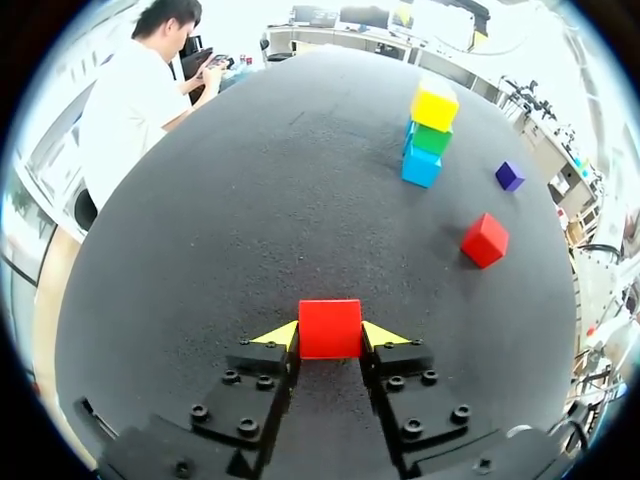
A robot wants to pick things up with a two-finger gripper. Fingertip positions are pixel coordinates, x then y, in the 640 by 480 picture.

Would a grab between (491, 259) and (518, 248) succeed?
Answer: No

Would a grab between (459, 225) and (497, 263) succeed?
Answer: Yes

